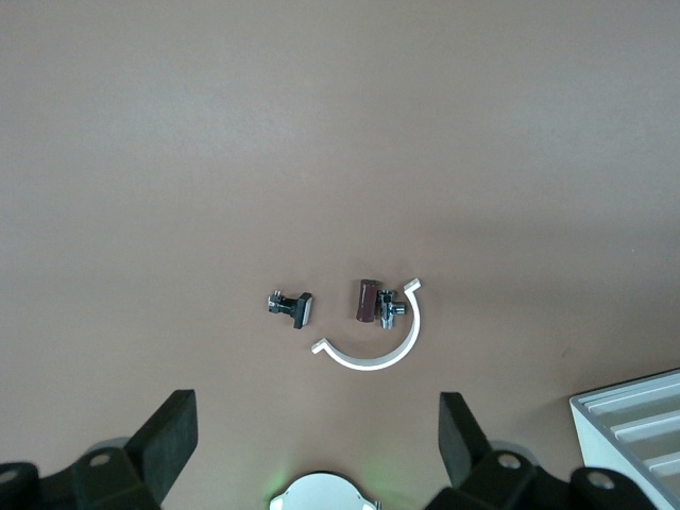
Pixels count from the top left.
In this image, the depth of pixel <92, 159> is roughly 610 millimetres.
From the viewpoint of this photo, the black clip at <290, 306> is 631 millimetres away.
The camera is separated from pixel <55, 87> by 589 millimetres.
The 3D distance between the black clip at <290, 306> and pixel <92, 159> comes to 368 millimetres.
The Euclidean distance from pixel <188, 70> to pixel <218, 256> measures 270 millimetres.
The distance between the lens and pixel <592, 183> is 594 millimetres.
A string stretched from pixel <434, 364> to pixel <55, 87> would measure 705 millimetres.
